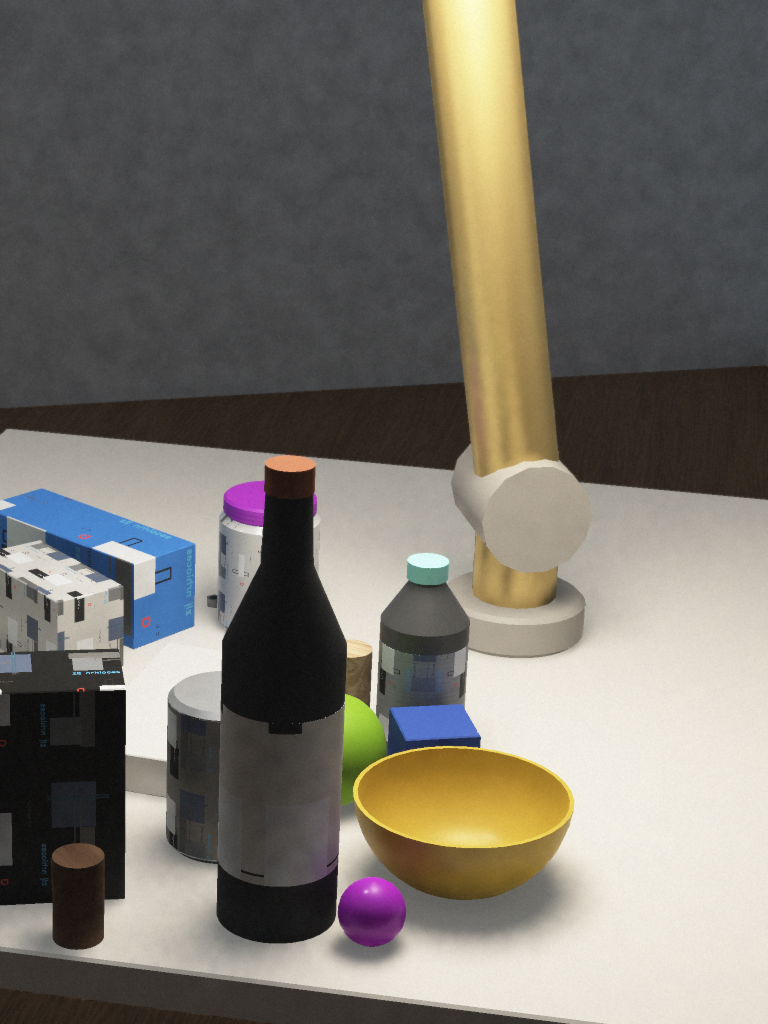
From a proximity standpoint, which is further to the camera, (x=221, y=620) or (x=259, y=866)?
(x=221, y=620)

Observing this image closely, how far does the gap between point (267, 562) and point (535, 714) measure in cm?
45.0

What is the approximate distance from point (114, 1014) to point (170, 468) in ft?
2.801

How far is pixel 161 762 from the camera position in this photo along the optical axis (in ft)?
5.037

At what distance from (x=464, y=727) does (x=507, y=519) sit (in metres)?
0.263

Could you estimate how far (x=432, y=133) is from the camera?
5.180 m

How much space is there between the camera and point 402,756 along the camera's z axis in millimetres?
1490

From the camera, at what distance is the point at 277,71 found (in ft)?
16.429

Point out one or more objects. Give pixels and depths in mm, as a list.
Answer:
- cylinder (78, 896): 1338 mm
- bowl (464, 815): 1500 mm

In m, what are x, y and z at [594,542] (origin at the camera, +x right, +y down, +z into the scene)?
(0.197, 0.029, 2.066)

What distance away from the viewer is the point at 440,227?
5.266 m

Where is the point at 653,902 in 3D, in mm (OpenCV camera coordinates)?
(175, 254, 1436)

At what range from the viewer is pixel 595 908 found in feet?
4.676

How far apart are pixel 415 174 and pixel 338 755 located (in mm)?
3966

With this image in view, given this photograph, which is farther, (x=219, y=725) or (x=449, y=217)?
(x=449, y=217)

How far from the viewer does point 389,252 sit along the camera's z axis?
17.208ft

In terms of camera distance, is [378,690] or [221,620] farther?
[221,620]

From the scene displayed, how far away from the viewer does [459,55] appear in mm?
1648
